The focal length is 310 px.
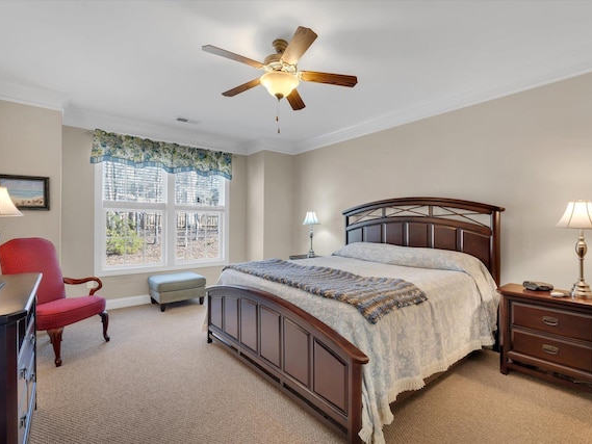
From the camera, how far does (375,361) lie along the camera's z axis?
174 cm

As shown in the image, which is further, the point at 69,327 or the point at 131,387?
the point at 69,327

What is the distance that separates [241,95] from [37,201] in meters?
2.54

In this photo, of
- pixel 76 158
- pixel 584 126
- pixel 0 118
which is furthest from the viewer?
pixel 76 158

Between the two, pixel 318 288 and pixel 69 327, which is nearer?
pixel 318 288

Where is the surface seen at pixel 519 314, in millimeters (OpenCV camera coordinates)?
(1808, 749, 2483)

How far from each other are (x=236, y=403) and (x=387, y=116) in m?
3.59

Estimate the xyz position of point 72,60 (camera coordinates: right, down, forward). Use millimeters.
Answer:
(-1969, -1419, 2723)

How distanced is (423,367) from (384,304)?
577mm

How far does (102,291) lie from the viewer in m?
4.32

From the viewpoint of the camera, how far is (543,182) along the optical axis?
2.79 m

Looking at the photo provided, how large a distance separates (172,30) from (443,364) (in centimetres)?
315

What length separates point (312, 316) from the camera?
1999 millimetres

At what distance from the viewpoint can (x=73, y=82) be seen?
10.4 ft

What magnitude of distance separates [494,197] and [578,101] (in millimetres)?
1003

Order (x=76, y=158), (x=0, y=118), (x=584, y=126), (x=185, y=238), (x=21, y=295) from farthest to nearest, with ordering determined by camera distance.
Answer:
(x=185, y=238) → (x=76, y=158) → (x=0, y=118) → (x=584, y=126) → (x=21, y=295)

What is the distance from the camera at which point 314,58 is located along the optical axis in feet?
8.70

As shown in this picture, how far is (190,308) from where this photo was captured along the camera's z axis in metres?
4.48

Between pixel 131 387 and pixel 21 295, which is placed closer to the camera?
pixel 21 295

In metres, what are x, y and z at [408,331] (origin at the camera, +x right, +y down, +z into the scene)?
(0.72, 0.70, 1.96)

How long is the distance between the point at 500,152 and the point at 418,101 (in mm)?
1057

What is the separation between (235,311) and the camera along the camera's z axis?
2.84 m

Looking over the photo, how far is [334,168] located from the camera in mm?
4868
